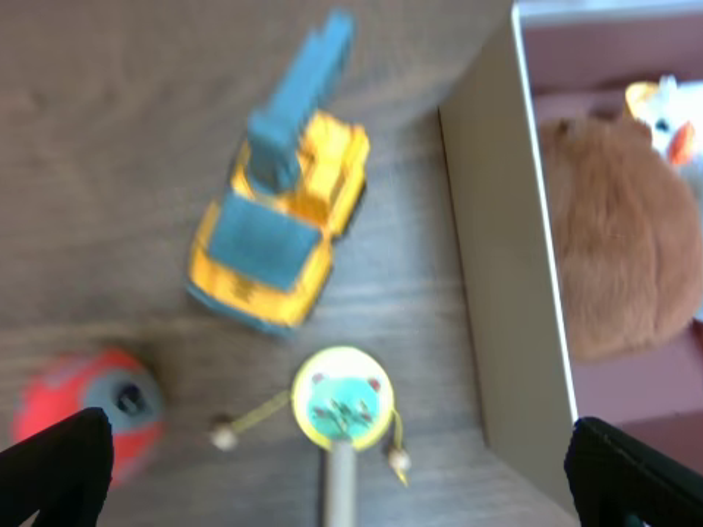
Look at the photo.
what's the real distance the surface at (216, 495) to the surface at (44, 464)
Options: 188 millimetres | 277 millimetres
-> 188 millimetres
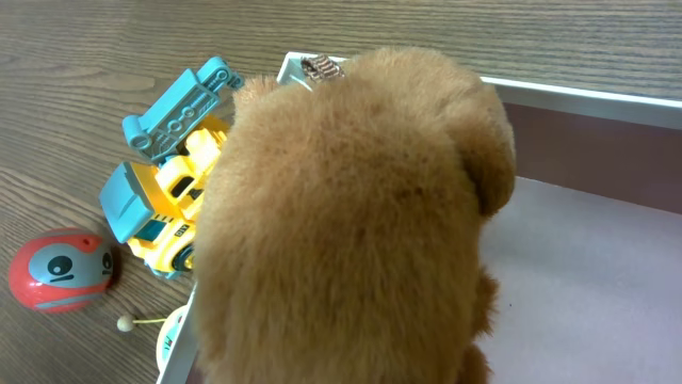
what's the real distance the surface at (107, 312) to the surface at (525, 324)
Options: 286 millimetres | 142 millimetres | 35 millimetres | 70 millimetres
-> 286 millimetres
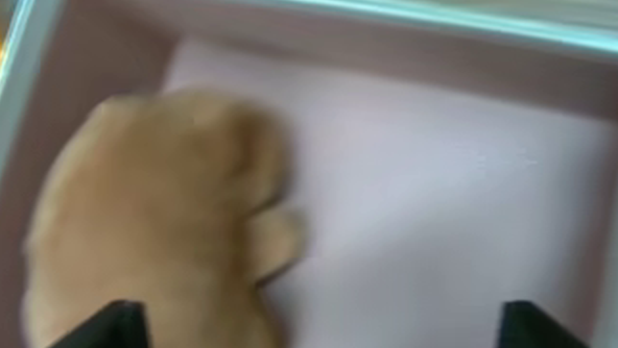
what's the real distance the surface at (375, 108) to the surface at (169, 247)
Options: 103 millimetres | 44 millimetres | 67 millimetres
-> 103 millimetres
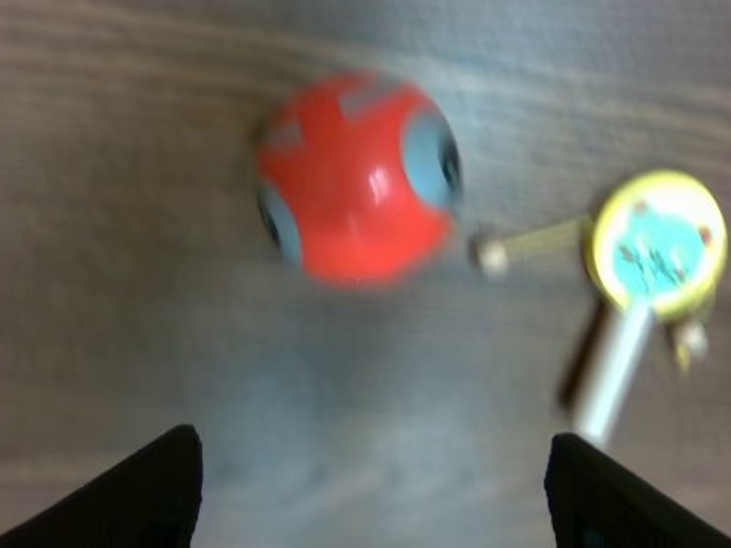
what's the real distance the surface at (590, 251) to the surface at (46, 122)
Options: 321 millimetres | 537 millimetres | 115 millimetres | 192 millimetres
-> 192 millimetres
